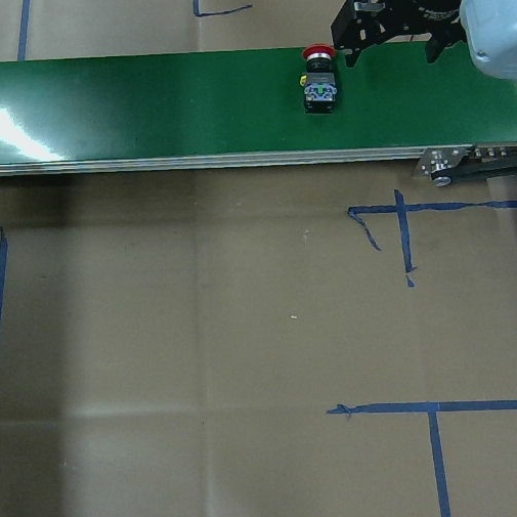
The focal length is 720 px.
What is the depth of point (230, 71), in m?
0.891
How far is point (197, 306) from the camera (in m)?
0.839
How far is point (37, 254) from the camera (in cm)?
87.8
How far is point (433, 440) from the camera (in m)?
0.765
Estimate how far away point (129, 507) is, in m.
0.749
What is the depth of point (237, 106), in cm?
87.0
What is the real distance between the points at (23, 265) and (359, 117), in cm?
44.4
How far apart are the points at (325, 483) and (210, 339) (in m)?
0.196
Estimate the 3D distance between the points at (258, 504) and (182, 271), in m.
0.272
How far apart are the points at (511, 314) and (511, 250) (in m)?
0.077
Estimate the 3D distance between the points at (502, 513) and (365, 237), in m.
0.328
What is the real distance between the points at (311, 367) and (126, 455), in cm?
22.6
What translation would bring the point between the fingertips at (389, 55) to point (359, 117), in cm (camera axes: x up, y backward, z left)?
-5.9, -5.9, 1.9
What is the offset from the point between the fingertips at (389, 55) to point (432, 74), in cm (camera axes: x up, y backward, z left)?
-0.5, -7.2, -7.3
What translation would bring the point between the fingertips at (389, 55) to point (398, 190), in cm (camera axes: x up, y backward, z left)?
-14.6, -8.8, -3.7
